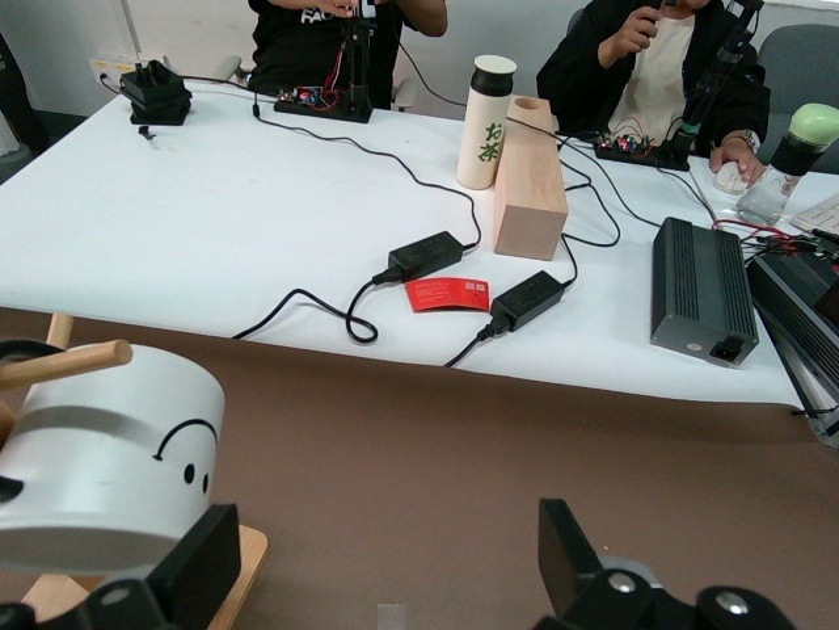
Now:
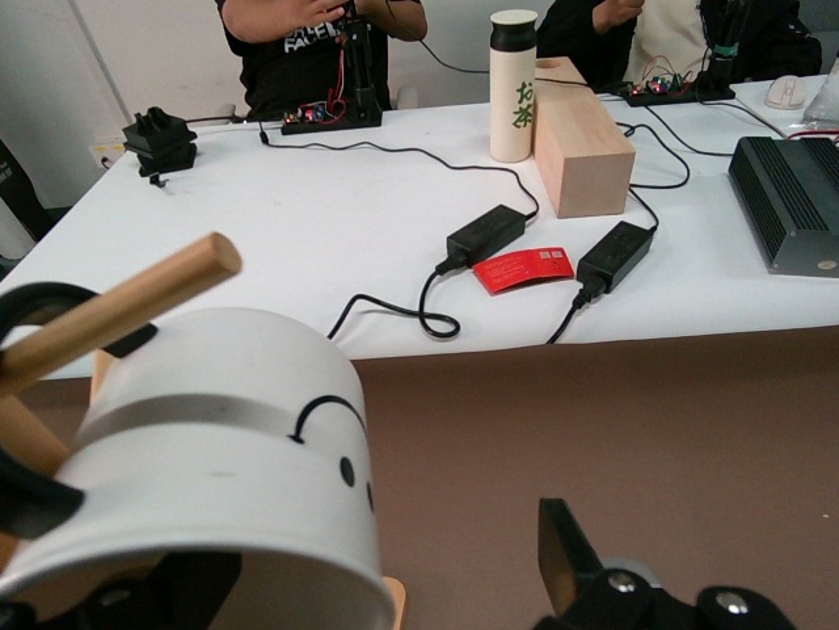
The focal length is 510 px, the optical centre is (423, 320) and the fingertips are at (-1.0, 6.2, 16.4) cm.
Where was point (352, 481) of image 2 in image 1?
[191, 480]
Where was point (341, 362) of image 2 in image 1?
[210, 391]
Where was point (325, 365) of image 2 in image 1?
[197, 395]
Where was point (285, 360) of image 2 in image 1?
[162, 389]
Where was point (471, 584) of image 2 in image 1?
[321, 547]
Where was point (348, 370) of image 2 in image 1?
[214, 397]
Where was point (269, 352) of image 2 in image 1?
[153, 383]
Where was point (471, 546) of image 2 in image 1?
[330, 518]
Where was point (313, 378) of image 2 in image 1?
[184, 406]
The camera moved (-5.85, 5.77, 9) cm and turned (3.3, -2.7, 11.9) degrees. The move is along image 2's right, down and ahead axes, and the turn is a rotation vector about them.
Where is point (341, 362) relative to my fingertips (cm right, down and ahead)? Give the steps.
In image 1: (210, 391)
Lens distortion: small
With the camera's turn undone = (210, 391) rotated by (-3.3, 2.7, -11.9) degrees = (257, 459)
Disparity in y = 459 - 362 = 97 px
Pixels from centre = 459 - 320 = 139 px
Depth = (focal length × move down - pixels from centre × move ahead) / disparity = (510 × 5.77 - 139 × 9) / 97 = (2942.7 - 1251) / 97 = 1691.7 / 97 = 17.4 cm
Right of the camera = (x - centre x) × depth / focal length = (341 - 423) × 17.4 / 510 = -2.8 cm
Down from the camera = (y - centre y) × depth / focal length = (362 - 320) × 17.4 / 510 = 1.4 cm
From the fingertips = (right, down, depth) - fingertips = (-2.8, 1.4, 17.4) - (-1.0, 6.2, 16.4) = (-1.8, -4.8, 1.0) cm
Would closing now pinch that exact spot? no
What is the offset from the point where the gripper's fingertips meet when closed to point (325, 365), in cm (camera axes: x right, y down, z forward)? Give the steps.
In image 1: (197, 395)
Lens distortion: small
With the camera's turn undone = (197, 395) rotated by (-3.3, 2.7, -11.9) degrees = (245, 466)
Disparity in y = 466 - 365 = 101 px
Pixels from centre = 466 - 320 = 146 px
Depth = (focal length × move down - pixels from centre × move ahead) / disparity = (510 × 5.77 - 146 × 9) / 101 = (2942.7 - 1314) / 101 = 1628.7 / 101 = 16.1 cm
Right of the camera = (x - centre x) × depth / focal length = (325 - 423) × 16.1 / 510 = -3.1 cm
Down from the camera = (y - centre y) × depth / focal length = (365 - 320) × 16.1 / 510 = 1.4 cm
From the fingertips = (right, down, depth) - fingertips = (-3.1, 1.4, 16.1) - (-1.0, 6.2, 16.4) = (-2.1, -4.8, -0.3) cm
Would closing now pinch that exact spot? no
